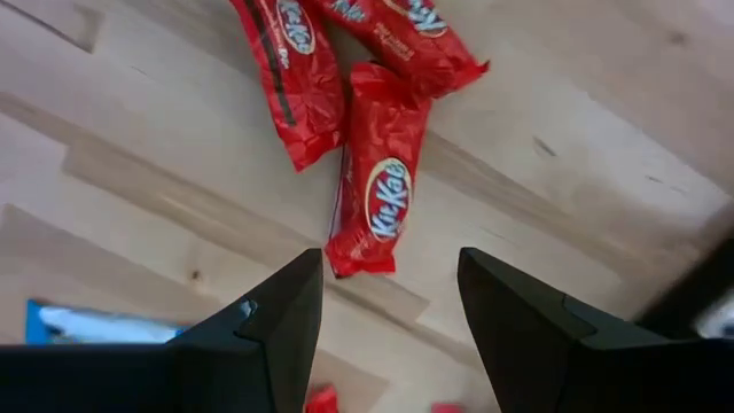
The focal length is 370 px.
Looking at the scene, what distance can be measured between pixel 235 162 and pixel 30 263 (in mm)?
129

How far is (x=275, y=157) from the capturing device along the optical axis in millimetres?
163

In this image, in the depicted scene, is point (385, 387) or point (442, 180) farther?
point (385, 387)

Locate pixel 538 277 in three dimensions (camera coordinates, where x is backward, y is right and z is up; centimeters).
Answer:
(-17.9, 8.3, -3.5)

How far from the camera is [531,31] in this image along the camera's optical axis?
139 mm

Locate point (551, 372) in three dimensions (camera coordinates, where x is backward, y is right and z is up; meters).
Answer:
(-0.066, 0.033, -0.030)

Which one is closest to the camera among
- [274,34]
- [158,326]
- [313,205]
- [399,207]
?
[274,34]

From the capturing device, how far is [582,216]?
166mm

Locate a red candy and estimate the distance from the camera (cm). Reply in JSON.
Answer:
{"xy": [375, 188], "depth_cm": 14.3}

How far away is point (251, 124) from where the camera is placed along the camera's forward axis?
158 millimetres

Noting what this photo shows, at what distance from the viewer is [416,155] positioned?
147 mm

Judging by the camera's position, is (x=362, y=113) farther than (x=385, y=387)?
No

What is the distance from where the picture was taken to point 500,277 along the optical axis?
85 mm

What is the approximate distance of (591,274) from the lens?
17.7 cm

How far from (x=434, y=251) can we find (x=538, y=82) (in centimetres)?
8.5

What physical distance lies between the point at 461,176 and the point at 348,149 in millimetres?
51

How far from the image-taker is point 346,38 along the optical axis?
0.143m
